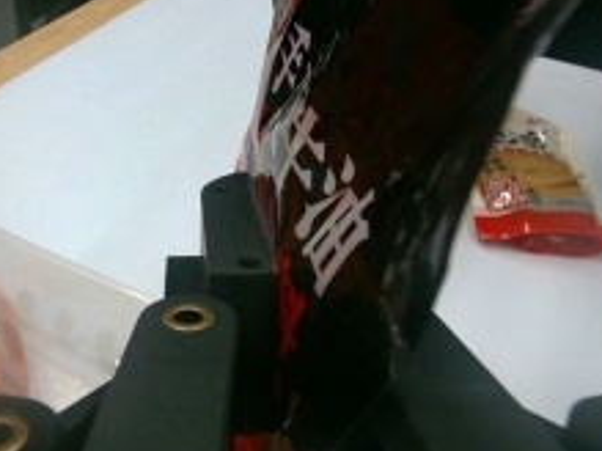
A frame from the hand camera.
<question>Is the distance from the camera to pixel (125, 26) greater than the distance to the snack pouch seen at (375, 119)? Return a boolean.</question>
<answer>true</answer>
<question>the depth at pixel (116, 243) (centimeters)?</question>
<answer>34.9 centimeters</answer>
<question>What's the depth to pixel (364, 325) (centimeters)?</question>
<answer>6.8 centimeters</answer>
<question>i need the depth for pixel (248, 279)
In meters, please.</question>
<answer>0.085 meters</answer>
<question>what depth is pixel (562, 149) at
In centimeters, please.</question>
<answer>47.5 centimeters</answer>
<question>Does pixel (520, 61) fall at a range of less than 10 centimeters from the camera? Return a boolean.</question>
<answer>true</answer>
